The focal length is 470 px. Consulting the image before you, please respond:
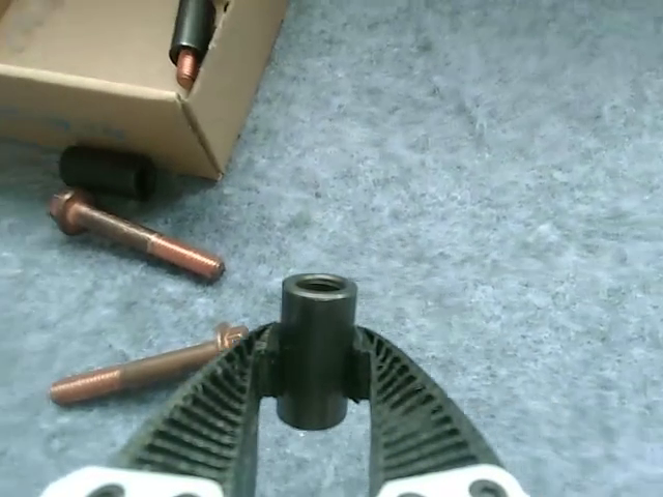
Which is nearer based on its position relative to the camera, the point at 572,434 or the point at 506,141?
the point at 572,434

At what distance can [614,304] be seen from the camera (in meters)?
0.173

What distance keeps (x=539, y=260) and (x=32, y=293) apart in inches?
7.93

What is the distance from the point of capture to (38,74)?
16.6 cm

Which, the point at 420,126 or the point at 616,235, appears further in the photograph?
the point at 420,126

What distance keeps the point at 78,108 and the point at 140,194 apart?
0.127 feet

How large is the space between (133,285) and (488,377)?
0.140 m

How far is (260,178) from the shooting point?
0.204 meters

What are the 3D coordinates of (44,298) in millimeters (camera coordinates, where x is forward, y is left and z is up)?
(188, 120, -20)

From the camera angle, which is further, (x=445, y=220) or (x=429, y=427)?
(x=445, y=220)

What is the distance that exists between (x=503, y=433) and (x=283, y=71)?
184 mm

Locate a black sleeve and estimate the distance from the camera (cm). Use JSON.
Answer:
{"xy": [318, 312], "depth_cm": 11.0}

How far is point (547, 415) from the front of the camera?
0.522ft

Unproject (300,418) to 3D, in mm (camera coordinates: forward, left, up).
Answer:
(114, 10, -41)

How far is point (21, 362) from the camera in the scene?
178 millimetres

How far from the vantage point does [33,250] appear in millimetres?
196

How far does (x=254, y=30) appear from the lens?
0.671ft

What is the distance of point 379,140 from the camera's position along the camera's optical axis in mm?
208
